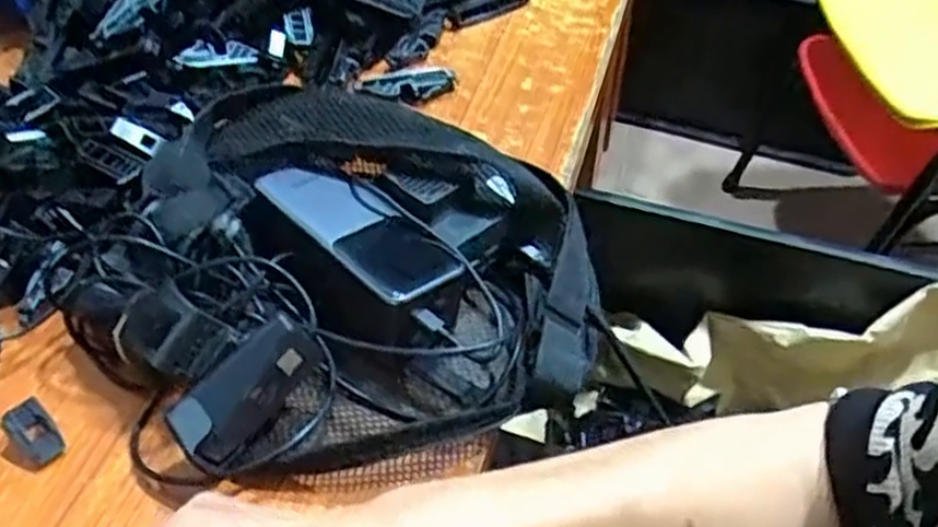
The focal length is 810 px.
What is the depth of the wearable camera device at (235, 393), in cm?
38.1
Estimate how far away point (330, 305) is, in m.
0.41
